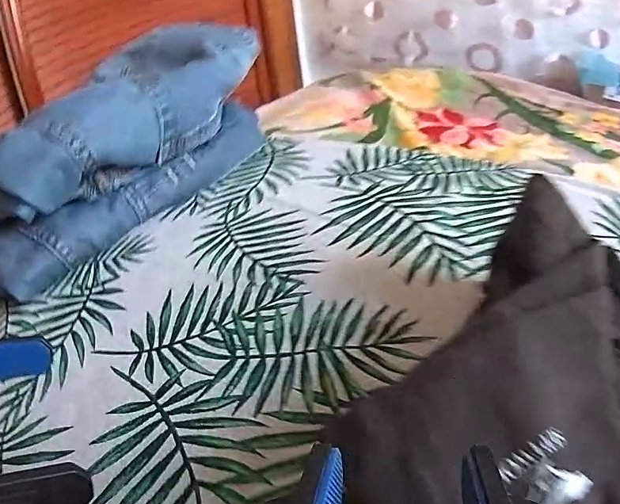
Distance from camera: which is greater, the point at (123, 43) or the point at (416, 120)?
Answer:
the point at (416, 120)
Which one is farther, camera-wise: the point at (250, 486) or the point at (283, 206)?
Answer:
the point at (283, 206)
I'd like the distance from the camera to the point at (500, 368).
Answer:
18 centimeters
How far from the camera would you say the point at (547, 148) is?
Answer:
93 centimeters
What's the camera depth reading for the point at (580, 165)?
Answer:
86 centimeters
